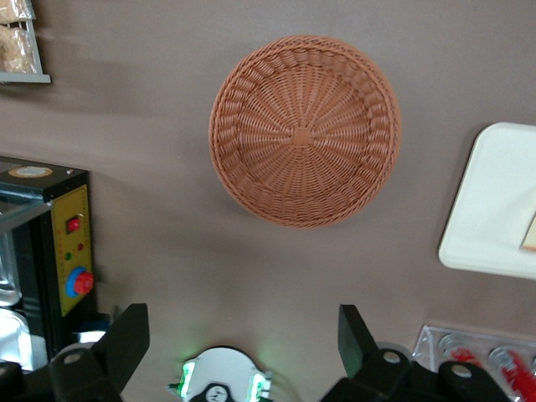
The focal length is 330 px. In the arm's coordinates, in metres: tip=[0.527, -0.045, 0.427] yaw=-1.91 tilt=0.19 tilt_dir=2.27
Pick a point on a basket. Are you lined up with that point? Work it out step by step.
Basket: at (303, 129)
Going straight down, the gripper lands at: (284, 158)
Offset right in the picture: about 0.032 m
Offset up in the picture: about 0.048 m
Picture right, in the arm's axes = (cos(yaw), sin(yaw)) = (cos(-1.91), sin(-1.91)) = (-0.333, -0.943)
Picture up, in the arm's axes = (-sin(yaw), cos(yaw)) = (0.943, -0.333)
Move = offset right * picture right + offset up * picture up = 0.032 * (-0.333, -0.943) + 0.048 * (0.943, -0.333) = (0.035, -0.046) m
New position = tip + move = (0.527, -0.045) + (0.035, -0.046) = (0.562, -0.091) m
Length of the move = sqrt(0.035^2 + (-0.046)^2) = 0.058 m
Lined up (within 0.02 m)? 0.058 >= 0.02, so no
